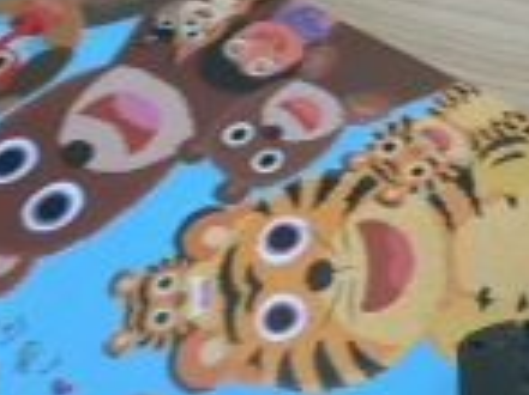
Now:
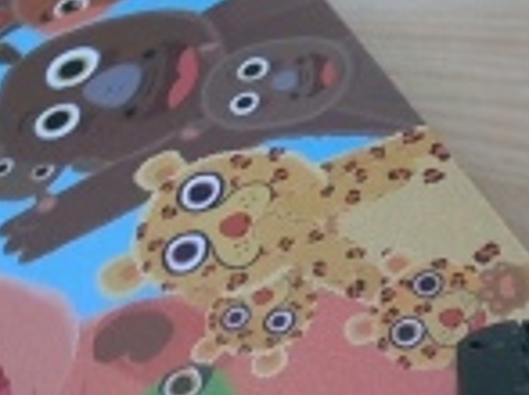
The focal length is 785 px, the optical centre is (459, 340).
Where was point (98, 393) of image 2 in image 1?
out of view
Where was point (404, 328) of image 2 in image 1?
out of view
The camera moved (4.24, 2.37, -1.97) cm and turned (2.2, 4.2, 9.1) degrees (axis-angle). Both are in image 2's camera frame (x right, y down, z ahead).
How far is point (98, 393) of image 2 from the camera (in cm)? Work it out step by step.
Match in image 1: out of view, so can't triangulate
Estimated depth ≈ 10.7 cm
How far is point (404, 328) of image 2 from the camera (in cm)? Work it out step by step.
Match in image 1: out of view, so can't triangulate
Estimated depth ≈ 10.8 cm
